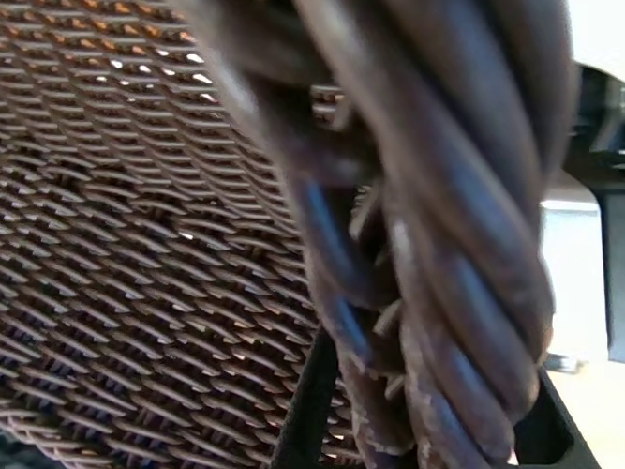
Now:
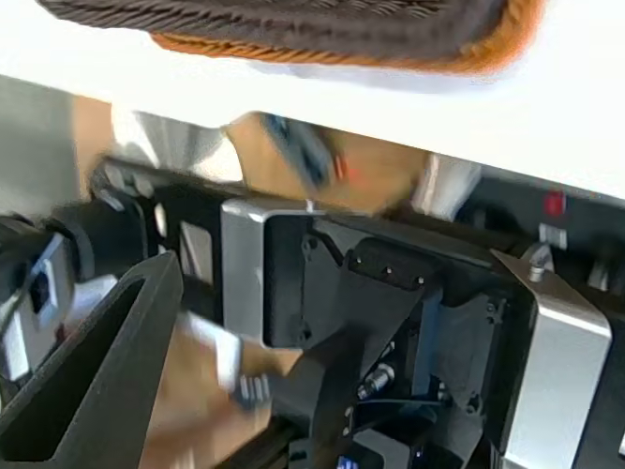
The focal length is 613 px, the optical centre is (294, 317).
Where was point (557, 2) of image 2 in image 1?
out of view
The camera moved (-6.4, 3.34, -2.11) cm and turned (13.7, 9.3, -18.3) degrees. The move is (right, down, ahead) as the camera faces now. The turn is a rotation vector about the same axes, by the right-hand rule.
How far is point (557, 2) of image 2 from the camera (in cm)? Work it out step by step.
Same point in image 1: out of view, so can't triangulate
Depth by eye ≈ 36.6 cm
